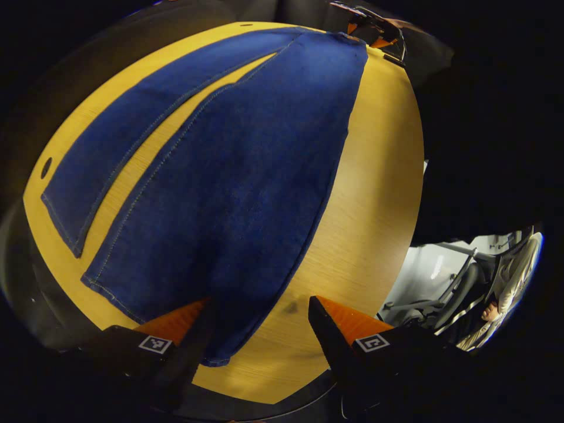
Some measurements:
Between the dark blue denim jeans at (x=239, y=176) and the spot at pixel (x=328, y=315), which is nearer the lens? the spot at pixel (x=328, y=315)
